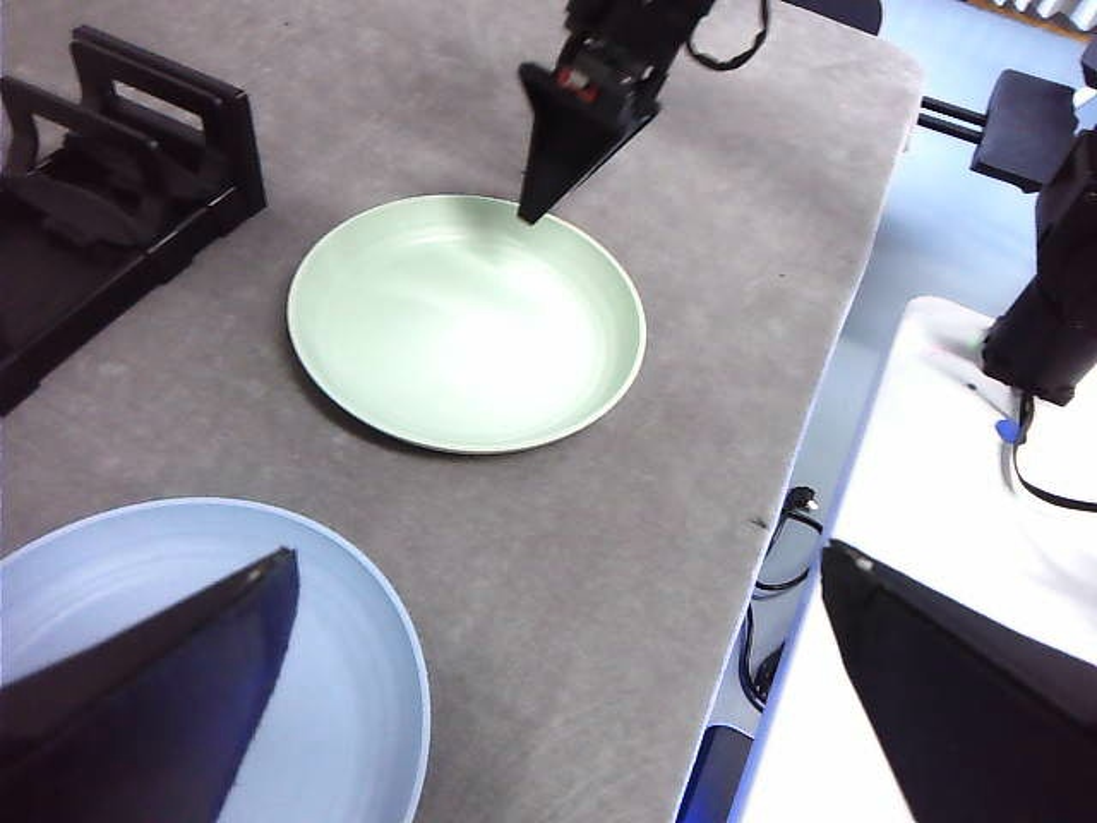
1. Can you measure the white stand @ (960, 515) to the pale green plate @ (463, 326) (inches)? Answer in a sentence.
The vector from the white stand @ (960, 515) to the pale green plate @ (463, 326) has a length of 11.8 inches.
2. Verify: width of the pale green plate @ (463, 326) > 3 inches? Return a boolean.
True
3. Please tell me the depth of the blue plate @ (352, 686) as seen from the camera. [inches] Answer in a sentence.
By my estimate, the blue plate @ (352, 686) is 12.7 inches from the camera.
